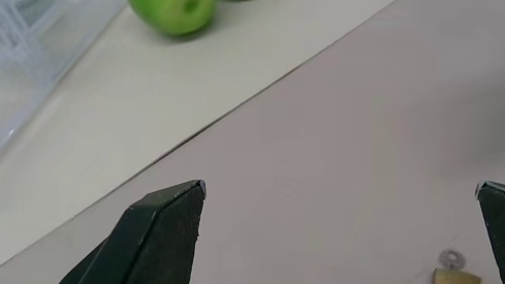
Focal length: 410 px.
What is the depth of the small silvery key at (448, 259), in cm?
19.7
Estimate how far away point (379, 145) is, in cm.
25.4
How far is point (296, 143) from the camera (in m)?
0.26
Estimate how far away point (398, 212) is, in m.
0.22
